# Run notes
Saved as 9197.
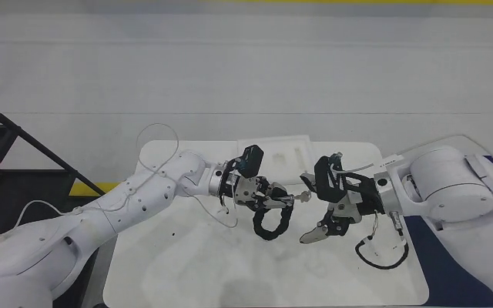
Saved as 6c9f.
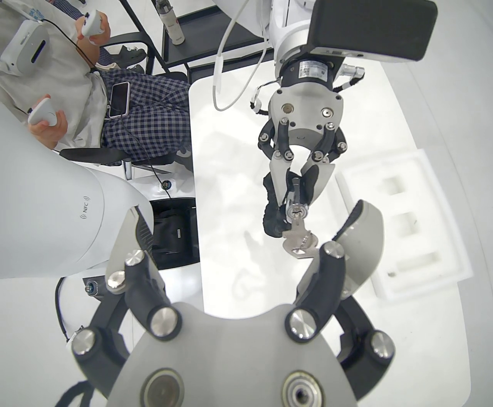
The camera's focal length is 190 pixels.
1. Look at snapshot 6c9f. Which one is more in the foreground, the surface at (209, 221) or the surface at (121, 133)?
The surface at (209, 221)
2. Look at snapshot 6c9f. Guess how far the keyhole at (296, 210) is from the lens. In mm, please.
164 mm
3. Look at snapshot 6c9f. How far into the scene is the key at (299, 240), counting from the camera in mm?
144 mm
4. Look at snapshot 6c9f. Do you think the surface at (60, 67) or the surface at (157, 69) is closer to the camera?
The surface at (60, 67)
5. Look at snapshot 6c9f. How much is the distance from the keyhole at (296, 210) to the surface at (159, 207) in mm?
790 mm
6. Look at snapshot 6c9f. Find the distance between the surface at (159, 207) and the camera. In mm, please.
837 mm
